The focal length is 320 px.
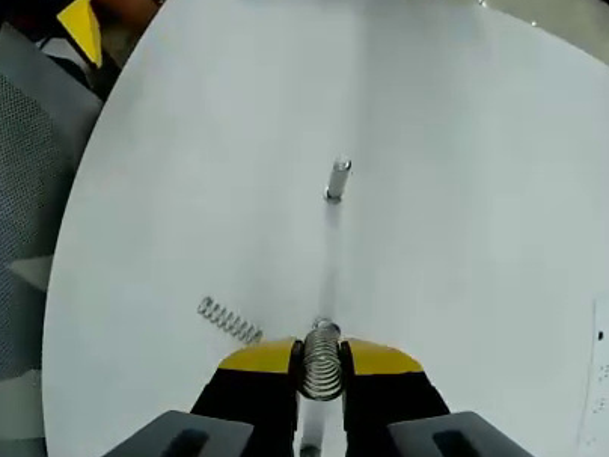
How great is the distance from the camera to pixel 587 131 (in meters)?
0.298

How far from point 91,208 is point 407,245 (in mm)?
288

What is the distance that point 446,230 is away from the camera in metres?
0.257

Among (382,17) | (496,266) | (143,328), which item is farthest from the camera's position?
(382,17)

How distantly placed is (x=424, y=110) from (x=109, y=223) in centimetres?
32.1

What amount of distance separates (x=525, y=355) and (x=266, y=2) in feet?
1.613

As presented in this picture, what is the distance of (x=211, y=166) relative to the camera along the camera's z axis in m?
0.267

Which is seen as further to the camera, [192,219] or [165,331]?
[192,219]

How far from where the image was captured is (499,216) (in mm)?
262

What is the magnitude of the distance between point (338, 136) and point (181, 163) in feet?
0.471

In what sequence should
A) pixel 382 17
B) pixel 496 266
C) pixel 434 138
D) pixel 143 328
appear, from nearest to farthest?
pixel 143 328 < pixel 496 266 < pixel 434 138 < pixel 382 17

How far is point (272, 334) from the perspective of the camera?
232mm

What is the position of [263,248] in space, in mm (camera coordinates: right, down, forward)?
(-33, 16, 249)

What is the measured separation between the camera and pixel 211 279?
0.241 metres

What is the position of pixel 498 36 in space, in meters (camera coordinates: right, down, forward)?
(0.278, -0.270, 0.334)

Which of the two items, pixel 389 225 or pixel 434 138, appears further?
pixel 434 138

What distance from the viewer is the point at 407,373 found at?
0.084 metres

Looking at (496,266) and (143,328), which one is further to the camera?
(496,266)

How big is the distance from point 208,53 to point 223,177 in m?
0.158

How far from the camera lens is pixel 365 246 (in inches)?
9.91

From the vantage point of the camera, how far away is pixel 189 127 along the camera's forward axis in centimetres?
27.7

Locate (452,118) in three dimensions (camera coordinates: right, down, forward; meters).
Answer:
(0.153, -0.111, 0.289)

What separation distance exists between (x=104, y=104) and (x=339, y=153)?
268 mm
